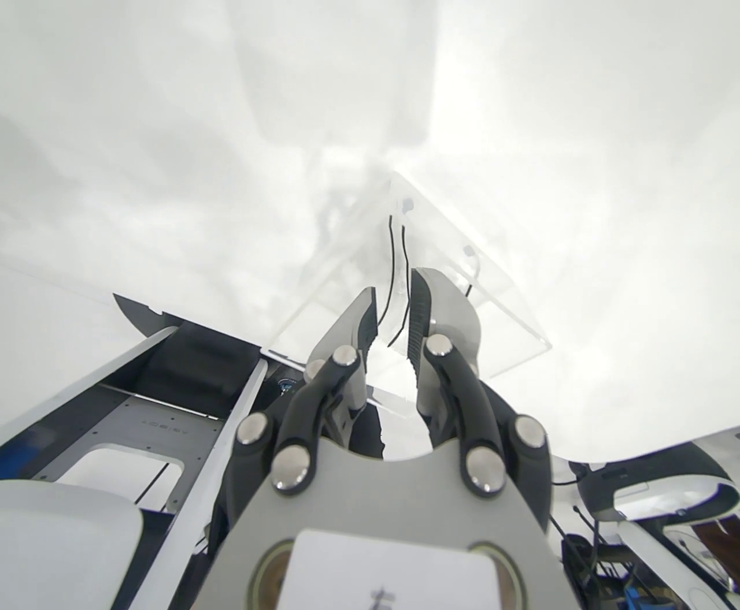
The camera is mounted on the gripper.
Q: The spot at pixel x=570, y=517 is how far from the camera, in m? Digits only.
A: 2.475
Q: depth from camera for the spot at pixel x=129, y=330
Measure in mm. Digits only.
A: 1142
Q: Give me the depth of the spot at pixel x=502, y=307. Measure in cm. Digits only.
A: 14.9
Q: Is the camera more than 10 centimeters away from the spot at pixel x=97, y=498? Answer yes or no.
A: yes
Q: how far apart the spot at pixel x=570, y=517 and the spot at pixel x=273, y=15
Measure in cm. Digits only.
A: 376.5
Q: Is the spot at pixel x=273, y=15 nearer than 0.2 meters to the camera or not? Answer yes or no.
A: yes
